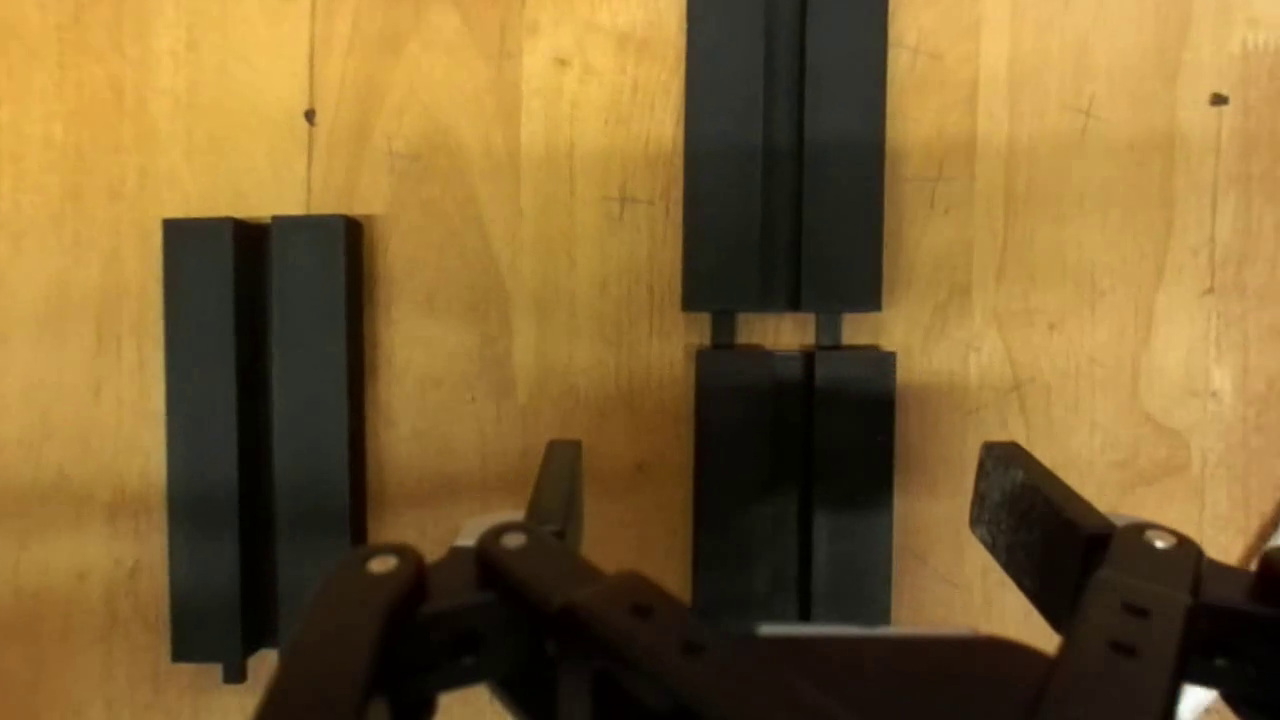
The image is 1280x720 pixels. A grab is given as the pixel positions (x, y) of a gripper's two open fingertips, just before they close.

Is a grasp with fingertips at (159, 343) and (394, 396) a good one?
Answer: Yes

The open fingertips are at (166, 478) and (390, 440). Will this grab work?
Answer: Yes

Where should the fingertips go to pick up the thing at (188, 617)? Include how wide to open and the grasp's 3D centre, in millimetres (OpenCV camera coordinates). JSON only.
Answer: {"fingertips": [[160, 438], [395, 439]], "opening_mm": 86, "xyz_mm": [-129, 27, 258]}

